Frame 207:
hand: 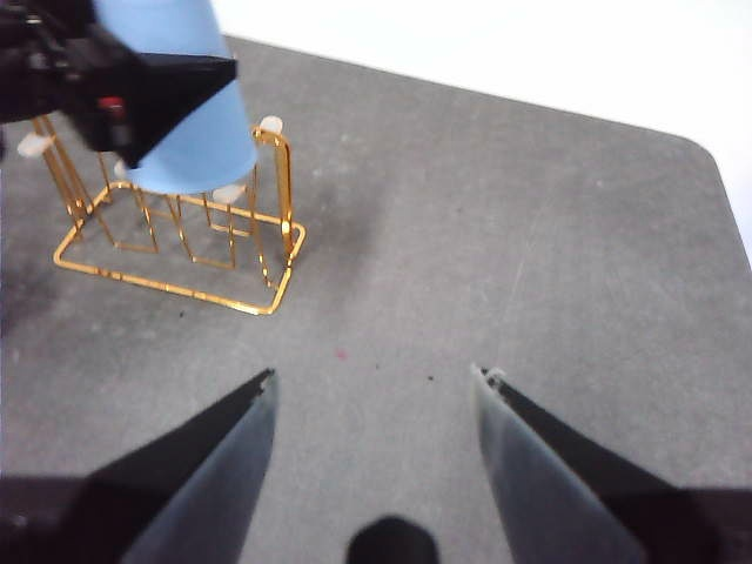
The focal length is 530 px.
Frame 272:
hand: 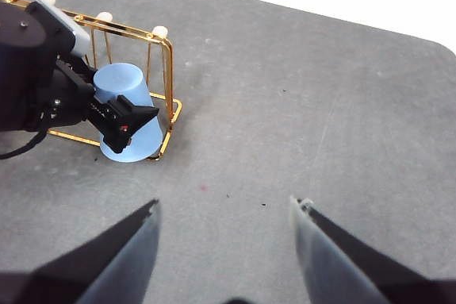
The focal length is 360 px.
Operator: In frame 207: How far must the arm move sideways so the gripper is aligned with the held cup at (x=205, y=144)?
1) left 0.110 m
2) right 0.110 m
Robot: 1)
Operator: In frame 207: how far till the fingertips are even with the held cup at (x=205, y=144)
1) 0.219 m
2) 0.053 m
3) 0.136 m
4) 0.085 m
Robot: 1)
